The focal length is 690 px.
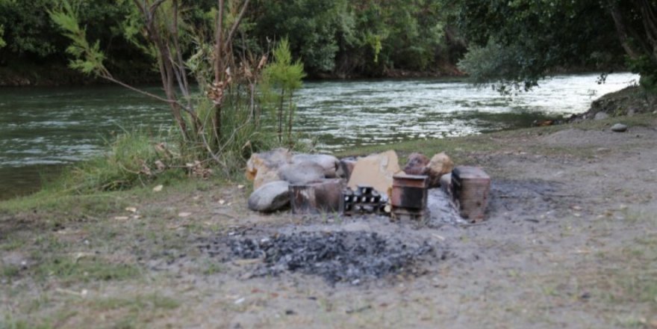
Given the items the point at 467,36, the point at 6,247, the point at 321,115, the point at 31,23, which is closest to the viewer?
the point at 6,247

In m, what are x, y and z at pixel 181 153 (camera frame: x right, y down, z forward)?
(-1.76, -0.13, 8.26)

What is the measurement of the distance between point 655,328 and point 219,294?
2273mm

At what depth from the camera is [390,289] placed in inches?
157

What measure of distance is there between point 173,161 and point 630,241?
205 inches

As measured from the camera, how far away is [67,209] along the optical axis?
5.95 m

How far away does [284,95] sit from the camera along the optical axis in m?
8.82

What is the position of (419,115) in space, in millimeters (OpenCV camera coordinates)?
(2526, -1351, 19094)

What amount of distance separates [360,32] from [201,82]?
34397 mm

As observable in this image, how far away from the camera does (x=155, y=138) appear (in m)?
8.71

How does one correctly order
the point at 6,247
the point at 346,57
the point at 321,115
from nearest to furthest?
1. the point at 6,247
2. the point at 321,115
3. the point at 346,57

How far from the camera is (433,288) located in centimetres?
398

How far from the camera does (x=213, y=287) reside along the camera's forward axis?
13.3 ft

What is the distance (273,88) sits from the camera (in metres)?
8.77

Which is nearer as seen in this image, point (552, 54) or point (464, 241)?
point (464, 241)

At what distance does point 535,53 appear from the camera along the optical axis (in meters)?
17.0

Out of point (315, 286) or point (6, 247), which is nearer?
point (315, 286)

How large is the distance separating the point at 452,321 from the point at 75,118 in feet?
52.0

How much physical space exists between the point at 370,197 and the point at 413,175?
22.2 inches

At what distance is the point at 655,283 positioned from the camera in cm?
393

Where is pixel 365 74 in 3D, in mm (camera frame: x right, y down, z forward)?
(2232, -5433, 41750)

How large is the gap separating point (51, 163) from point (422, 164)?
279 inches
